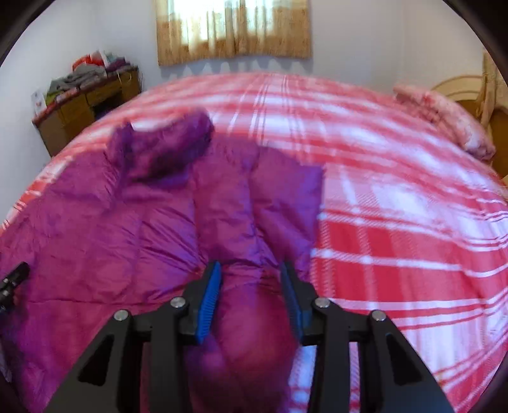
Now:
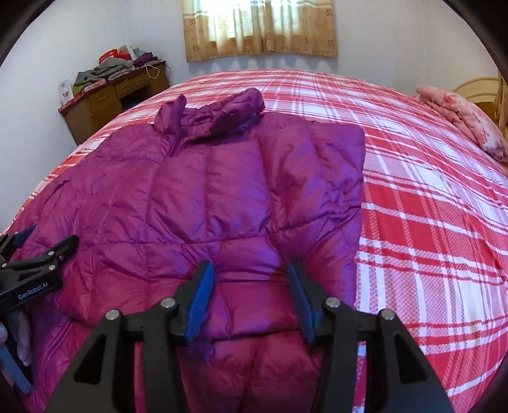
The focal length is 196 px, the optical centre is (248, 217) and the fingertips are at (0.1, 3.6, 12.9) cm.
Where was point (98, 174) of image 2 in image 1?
[53, 213]
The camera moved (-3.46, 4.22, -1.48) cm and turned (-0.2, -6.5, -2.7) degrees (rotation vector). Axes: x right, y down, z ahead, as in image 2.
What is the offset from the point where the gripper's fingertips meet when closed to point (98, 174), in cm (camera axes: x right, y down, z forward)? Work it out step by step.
Same point in image 1: (53, 213)
Lens distortion: too large to triangulate
Depth by eye ≈ 19.3 cm
Right of the camera ≈ -19.4 cm
Down from the camera ≈ -5.5 cm
Offset = (right, down, depth) - fingertips = (-19.4, -5.5, 19.3) - (0.1, 3.6, 12.9) = (-19.5, -9.1, 6.4) cm
Between the fingers? no
